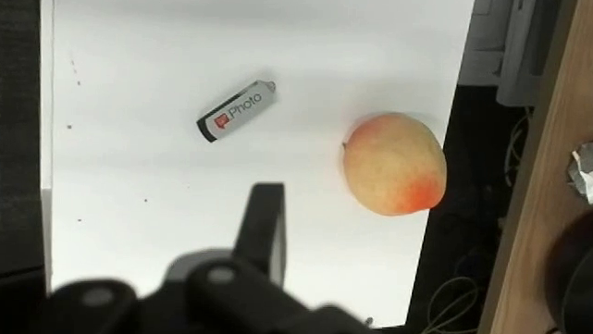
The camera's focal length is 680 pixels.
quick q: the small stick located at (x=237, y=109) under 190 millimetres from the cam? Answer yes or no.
no
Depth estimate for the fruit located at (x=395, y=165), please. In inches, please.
I'd say 18.2 inches.
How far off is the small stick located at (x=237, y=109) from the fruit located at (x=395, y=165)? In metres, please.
roughly 0.115 metres
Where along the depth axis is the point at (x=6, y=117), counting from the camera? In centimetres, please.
The camera is 119.5 centimetres from the point at (x=6, y=117).
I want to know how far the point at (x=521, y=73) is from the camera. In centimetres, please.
Depth: 119.2 centimetres.
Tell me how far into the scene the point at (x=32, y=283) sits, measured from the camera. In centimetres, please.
About 127.8 centimetres.
